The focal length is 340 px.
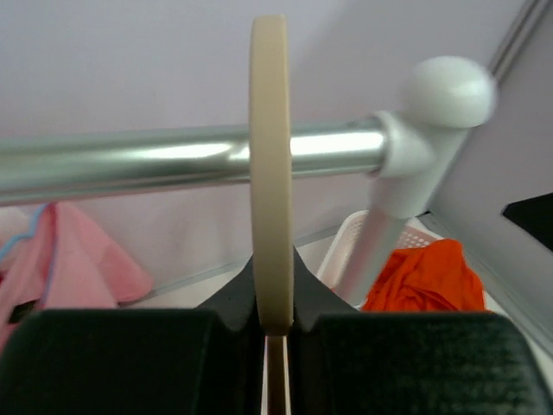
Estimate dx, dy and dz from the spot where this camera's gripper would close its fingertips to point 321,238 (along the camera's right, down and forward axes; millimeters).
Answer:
(95, 44, 596)

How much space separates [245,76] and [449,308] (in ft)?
1.48

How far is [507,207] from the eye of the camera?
31.3 centimetres

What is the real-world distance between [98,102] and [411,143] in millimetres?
341

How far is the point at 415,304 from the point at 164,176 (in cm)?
54.3

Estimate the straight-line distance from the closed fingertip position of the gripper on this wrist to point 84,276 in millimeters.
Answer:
281

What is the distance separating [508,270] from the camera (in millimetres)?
742

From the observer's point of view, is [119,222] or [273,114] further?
[119,222]

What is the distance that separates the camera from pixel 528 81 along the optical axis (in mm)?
607

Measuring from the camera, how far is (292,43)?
0.41 m

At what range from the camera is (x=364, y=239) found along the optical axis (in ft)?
0.57

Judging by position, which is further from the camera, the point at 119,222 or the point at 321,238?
the point at 321,238

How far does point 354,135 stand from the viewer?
0.377 feet

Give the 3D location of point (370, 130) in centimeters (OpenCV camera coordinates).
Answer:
(3.1, -2.8, 11.7)

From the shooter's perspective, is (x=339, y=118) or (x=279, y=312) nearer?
(x=279, y=312)

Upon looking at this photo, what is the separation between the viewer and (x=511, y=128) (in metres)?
0.66

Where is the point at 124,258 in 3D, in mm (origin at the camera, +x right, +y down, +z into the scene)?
(-232, 72, 503)

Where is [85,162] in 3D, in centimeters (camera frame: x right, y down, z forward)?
(-5.3, -1.3, 9.2)

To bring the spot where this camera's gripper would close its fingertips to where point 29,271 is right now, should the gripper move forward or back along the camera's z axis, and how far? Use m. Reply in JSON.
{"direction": "forward", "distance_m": 0.116}

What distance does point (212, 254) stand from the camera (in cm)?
63.1

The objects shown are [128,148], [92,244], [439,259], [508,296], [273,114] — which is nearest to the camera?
[273,114]

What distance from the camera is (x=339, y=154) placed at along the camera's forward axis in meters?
0.11

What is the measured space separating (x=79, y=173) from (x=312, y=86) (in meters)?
0.42

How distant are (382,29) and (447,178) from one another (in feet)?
1.60

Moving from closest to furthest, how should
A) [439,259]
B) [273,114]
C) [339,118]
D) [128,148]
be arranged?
[273,114]
[128,148]
[339,118]
[439,259]

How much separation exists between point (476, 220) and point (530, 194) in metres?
0.14

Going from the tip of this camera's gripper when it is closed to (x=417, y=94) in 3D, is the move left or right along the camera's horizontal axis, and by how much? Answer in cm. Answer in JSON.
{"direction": "right", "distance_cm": 4.7}
